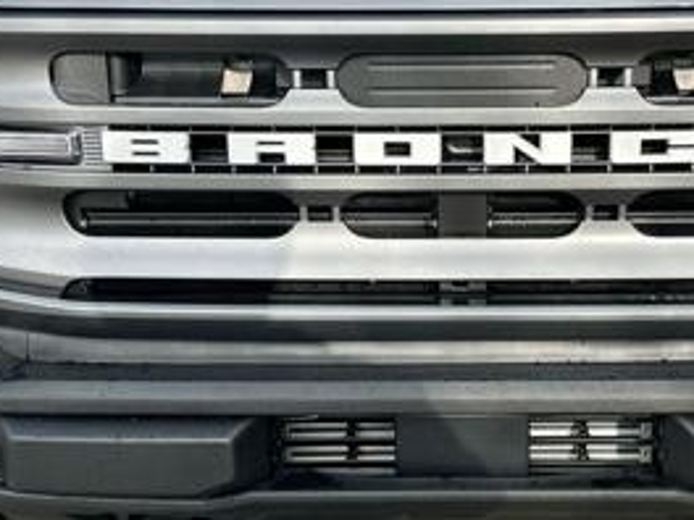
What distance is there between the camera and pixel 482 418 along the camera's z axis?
69.1 inches

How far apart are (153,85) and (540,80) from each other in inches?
22.1

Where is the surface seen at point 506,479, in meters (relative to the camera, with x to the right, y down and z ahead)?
(0.23, 0.32, 1.80)

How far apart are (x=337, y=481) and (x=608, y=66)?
724 mm

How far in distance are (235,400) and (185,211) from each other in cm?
30

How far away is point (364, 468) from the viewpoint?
6.04ft

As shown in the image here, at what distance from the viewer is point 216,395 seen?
178 centimetres

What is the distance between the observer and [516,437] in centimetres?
177

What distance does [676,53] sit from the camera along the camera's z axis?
1.70 meters

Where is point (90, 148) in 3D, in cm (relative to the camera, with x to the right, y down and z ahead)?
(-37, -16, 181)

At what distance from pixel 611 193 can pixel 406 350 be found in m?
0.37

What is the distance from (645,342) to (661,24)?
0.47 meters

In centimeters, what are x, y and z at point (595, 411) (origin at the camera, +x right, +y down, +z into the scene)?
(35, 21, 172)

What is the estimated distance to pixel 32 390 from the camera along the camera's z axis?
181cm

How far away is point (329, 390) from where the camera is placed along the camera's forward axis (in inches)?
69.4

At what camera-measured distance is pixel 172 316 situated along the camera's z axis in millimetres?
1832

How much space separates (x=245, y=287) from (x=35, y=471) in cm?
40

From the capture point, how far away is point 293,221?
1830mm
